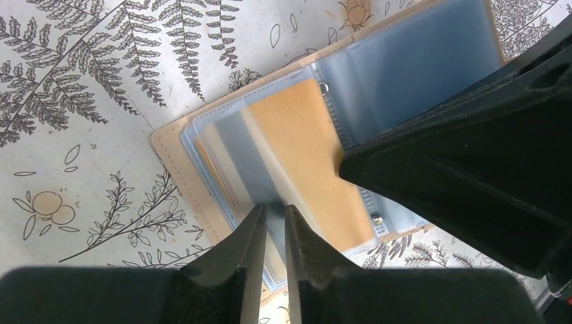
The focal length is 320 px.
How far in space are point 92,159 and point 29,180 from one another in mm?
24

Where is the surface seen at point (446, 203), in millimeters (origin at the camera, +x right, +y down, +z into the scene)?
(62, 16, 123)

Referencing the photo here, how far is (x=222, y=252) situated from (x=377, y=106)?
0.096 meters

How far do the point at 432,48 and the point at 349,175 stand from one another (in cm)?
6.3

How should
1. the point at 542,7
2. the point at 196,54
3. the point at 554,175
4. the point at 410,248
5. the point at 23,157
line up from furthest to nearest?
the point at 542,7 → the point at 410,248 → the point at 196,54 → the point at 23,157 → the point at 554,175

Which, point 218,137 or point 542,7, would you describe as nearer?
point 218,137

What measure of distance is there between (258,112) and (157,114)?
0.046 m

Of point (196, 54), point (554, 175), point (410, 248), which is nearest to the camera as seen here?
point (554, 175)

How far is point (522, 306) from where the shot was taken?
3.1cm

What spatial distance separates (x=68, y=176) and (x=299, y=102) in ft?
0.338

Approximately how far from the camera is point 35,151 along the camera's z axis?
12.3 centimetres

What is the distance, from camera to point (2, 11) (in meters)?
0.118

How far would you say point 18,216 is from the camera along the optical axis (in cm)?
12.2

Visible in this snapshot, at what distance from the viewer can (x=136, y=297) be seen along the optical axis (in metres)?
0.031

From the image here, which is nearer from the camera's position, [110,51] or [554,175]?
[554,175]

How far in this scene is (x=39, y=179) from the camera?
0.407ft

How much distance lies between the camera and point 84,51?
129 millimetres

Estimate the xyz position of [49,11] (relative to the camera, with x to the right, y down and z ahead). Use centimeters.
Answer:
(-9.3, -5.9, 12.3)

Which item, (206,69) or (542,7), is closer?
(206,69)

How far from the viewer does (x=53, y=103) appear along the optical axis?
12.5cm

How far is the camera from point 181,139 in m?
0.145

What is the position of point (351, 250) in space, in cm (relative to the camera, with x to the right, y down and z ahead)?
(3.4, 4.6, 16.3)

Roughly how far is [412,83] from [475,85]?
0.024 metres
